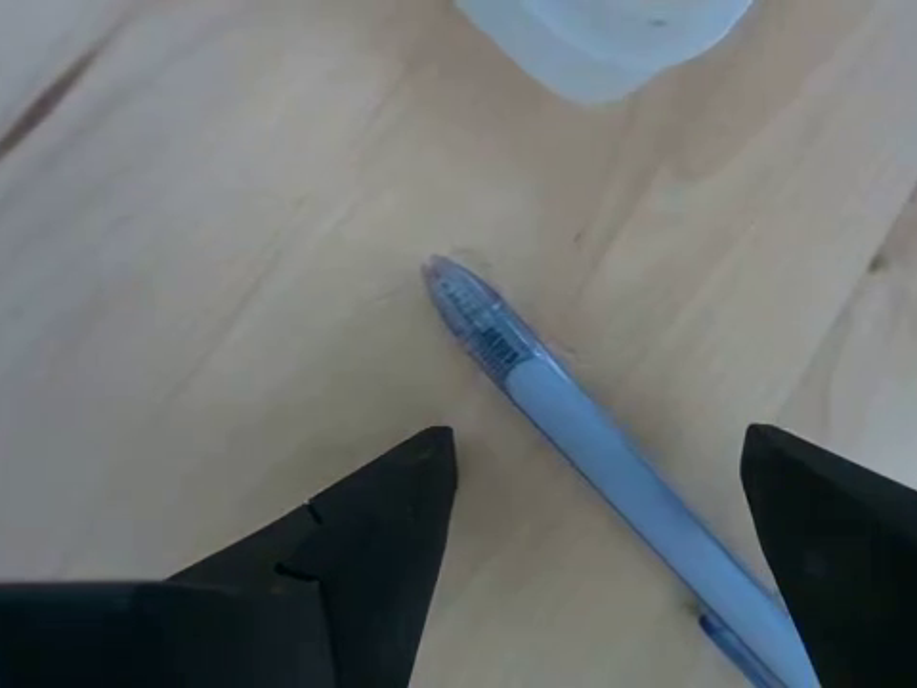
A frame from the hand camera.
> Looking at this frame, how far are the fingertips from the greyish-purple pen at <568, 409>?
1.1 centimeters
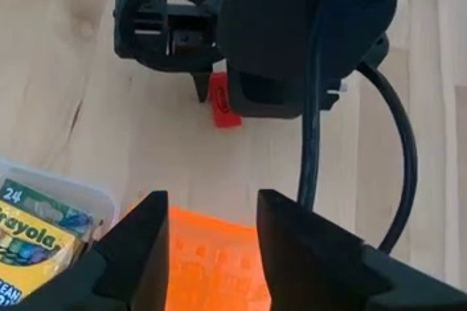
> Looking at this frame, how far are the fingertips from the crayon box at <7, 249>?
21.5 centimeters
